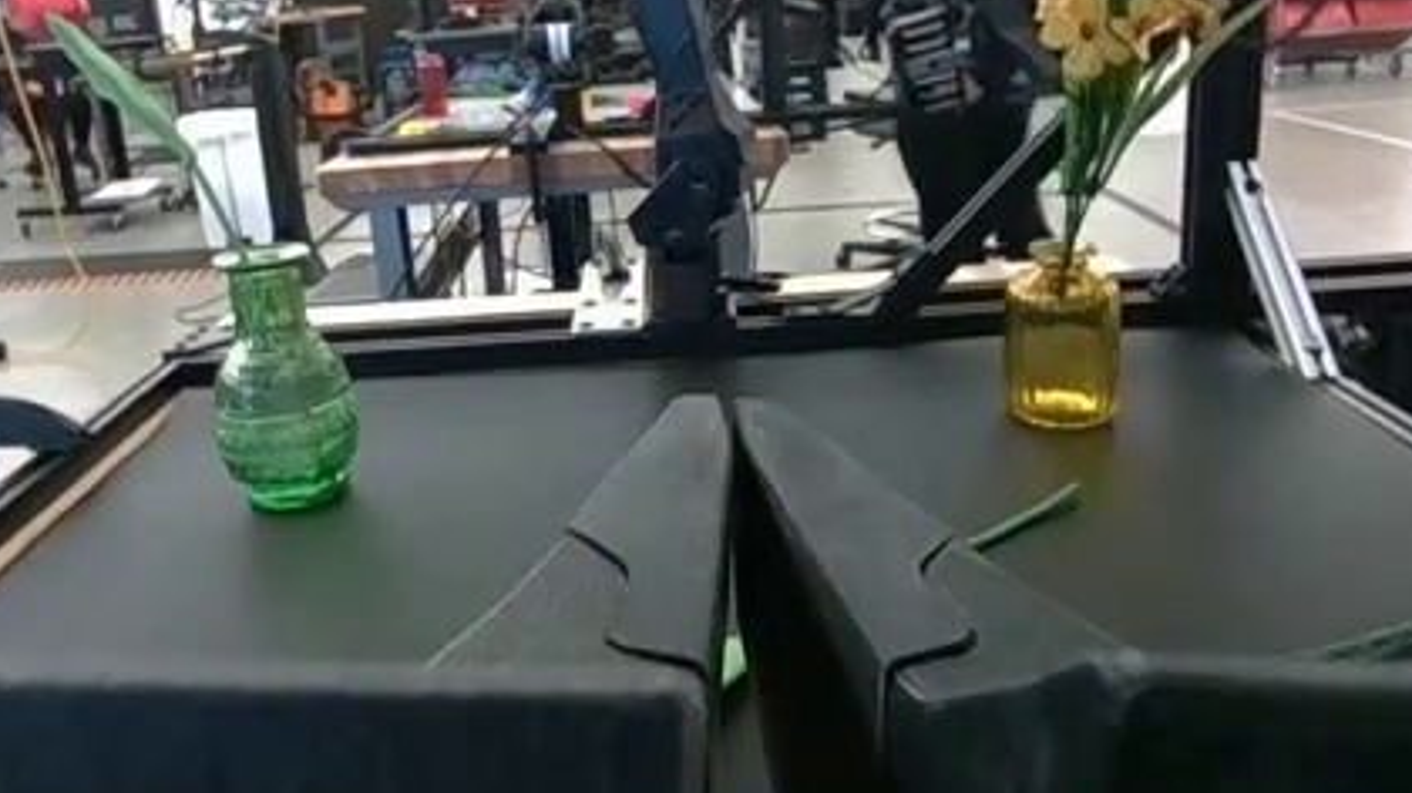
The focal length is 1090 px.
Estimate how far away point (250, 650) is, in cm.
46.8
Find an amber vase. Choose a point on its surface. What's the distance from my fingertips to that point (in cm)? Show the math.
Where the fingertips would meet: pixel (736, 456), depth ≈ 11.0 cm
Amber vase: pixel (1057, 337), depth ≈ 59.0 cm
Ahead = object depth - fingertip depth = 59.0 - 11.0 = 48.0 cm
Right of the fingertips ≈ 21.9 cm
Down from the fingertips ≈ 2.0 cm
Distance = √(ahead² + right² + down²) = √(48.0² + 21.9² + 2.0²) = 52.8 cm
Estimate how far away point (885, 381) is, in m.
0.70
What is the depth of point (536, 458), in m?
0.63
